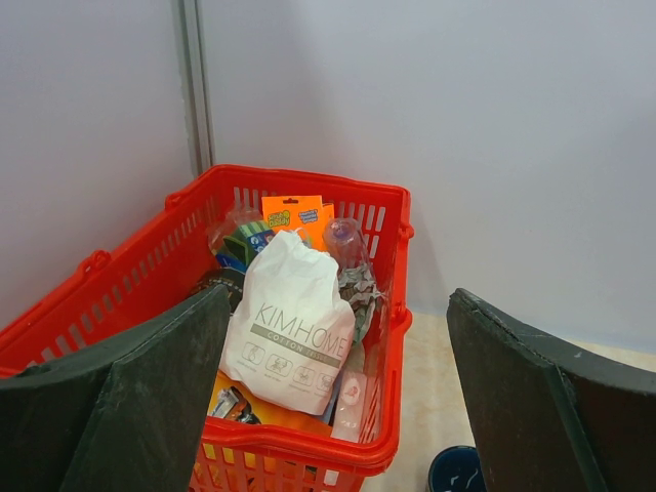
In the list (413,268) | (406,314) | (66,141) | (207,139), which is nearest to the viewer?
(406,314)

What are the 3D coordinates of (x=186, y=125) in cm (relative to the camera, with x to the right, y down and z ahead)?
(-23.2, -19.1, 62.8)

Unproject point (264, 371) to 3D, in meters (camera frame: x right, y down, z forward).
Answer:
(-0.064, 0.117, 0.373)

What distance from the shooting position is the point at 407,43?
1.754 feet

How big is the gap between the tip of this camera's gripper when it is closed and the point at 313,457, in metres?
0.154

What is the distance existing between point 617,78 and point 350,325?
0.464 meters

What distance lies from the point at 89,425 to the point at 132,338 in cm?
2.8

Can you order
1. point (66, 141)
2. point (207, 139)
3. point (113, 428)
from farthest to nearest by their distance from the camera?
point (207, 139), point (66, 141), point (113, 428)

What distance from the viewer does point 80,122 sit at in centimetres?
42.6

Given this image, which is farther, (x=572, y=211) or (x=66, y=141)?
(x=572, y=211)

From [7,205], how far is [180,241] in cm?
21.0

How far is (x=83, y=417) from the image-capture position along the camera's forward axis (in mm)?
67

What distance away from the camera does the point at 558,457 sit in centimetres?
7.3

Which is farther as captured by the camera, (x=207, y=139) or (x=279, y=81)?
(x=207, y=139)

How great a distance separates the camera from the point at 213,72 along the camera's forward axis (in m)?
0.606

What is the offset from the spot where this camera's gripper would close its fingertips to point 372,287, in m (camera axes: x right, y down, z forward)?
(0.053, 0.037, 0.399)

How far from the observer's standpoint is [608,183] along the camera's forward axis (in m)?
0.574

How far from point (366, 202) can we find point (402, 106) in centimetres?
15.0

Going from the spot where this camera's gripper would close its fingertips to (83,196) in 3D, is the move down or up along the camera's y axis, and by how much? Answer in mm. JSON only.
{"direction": "up", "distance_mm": 76}

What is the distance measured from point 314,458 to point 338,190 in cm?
43.4

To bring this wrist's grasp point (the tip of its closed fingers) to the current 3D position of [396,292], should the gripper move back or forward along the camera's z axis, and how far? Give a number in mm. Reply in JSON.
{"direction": "forward", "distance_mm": 250}

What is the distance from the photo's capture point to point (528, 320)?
2.361 feet

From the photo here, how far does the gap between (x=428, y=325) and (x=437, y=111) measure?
36.1 centimetres

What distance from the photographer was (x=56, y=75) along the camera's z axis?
38.8 cm

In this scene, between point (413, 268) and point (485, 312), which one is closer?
point (485, 312)

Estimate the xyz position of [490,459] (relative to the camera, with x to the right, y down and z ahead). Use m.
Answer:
(0.042, 0.057, 0.106)

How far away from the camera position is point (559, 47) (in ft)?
1.647
